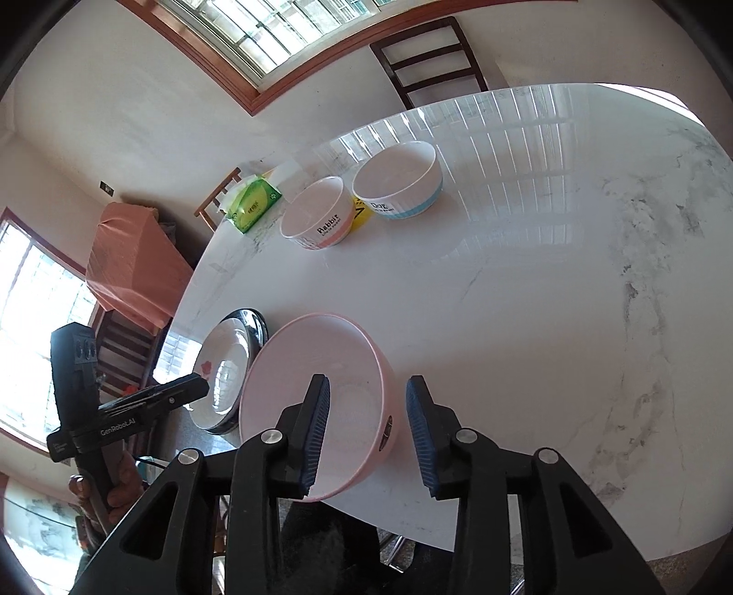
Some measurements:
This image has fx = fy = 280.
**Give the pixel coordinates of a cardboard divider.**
not in the image

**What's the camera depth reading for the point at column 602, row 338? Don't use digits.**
one hundred sixty-nine millimetres

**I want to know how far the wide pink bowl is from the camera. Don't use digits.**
two hundred fifty-nine millimetres

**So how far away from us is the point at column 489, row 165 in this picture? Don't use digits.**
three hundred thirteen millimetres

